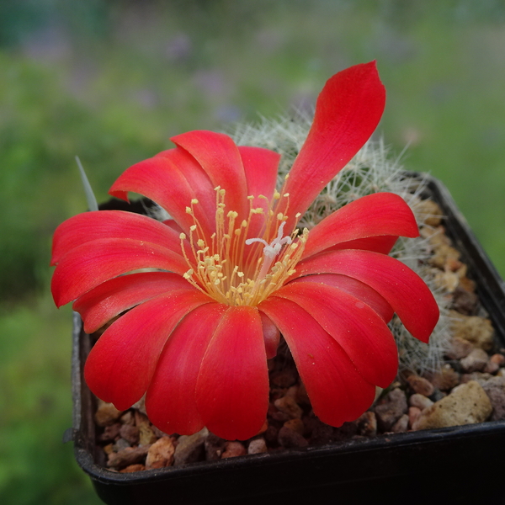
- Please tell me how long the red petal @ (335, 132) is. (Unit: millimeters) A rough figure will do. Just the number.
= 26
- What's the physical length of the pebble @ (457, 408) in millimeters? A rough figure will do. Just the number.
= 12
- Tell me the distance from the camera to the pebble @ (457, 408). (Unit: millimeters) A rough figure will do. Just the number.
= 124
